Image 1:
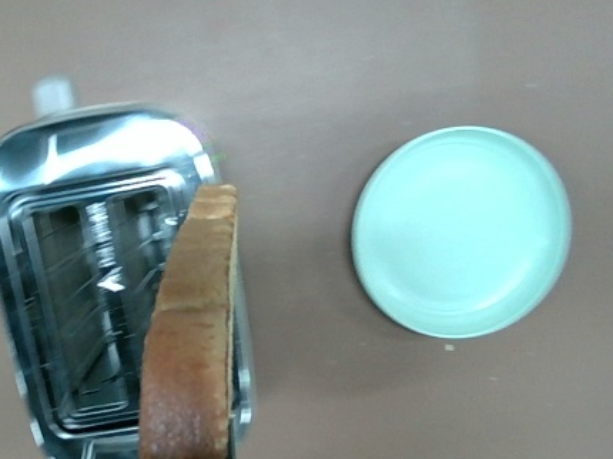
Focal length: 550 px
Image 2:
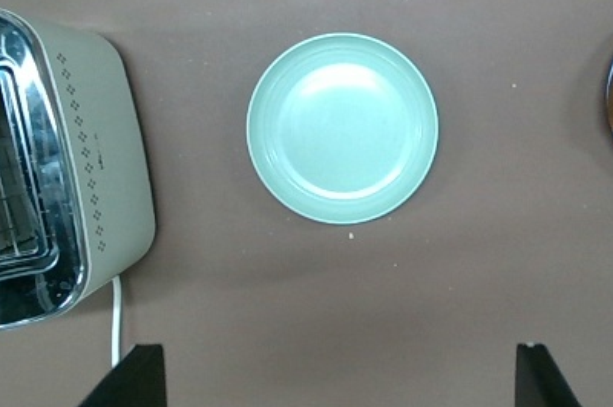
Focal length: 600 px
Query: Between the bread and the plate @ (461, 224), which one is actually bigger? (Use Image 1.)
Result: the plate
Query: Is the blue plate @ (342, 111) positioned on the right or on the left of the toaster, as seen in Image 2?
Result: right
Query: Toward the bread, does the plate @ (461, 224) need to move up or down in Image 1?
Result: down
